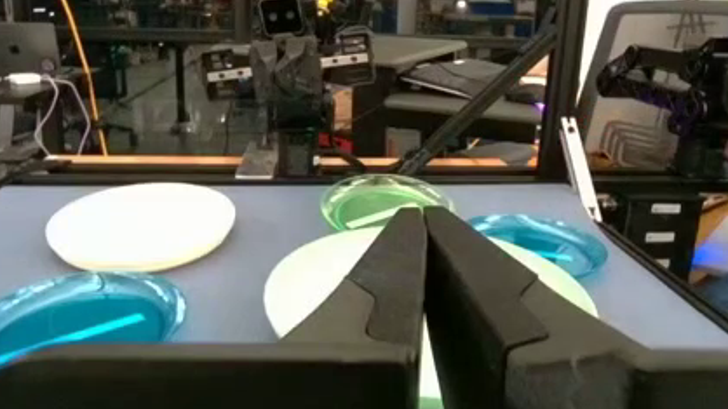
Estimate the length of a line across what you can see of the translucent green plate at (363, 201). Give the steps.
Actual span ≈ 15.4 cm
Opposite edges: (320, 206), (442, 194)
Span in the image = sqrt((442 - 320)^2 + (206 - 194)^2) = 123 px
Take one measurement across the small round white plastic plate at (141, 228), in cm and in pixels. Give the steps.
Actual span ≈ 18.9 cm
Opposite edges: (46, 227), (230, 227)
Span in the image = 230 - 46 = 184 px
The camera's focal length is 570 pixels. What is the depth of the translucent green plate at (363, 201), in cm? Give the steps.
Depth = focal length * actual span / span in the image = 570 * 15.4 / 123 = 71.4 cm
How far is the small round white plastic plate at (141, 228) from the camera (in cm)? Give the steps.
Depth = focal length * actual span / span in the image = 570 * 18.9 / 184 = 58.5 cm
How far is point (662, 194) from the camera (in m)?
0.83
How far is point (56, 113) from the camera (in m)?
2.26
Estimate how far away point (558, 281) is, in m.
0.50
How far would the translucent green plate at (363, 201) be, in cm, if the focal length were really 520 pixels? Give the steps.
Depth = focal length * actual span / span in the image = 520 * 15.4 / 123 = 65.1 cm
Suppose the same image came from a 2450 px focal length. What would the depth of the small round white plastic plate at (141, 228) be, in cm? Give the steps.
Depth = focal length * actual span / span in the image = 2450 * 18.9 / 184 = 251.7 cm
